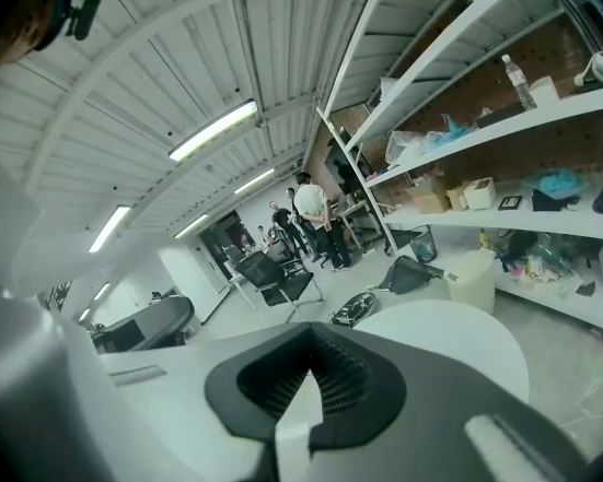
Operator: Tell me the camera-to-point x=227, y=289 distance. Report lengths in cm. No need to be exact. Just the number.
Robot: 504
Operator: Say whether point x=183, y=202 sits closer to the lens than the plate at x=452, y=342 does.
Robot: No.
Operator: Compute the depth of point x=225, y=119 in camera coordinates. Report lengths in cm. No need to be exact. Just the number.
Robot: 154
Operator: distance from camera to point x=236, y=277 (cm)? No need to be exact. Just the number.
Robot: 275
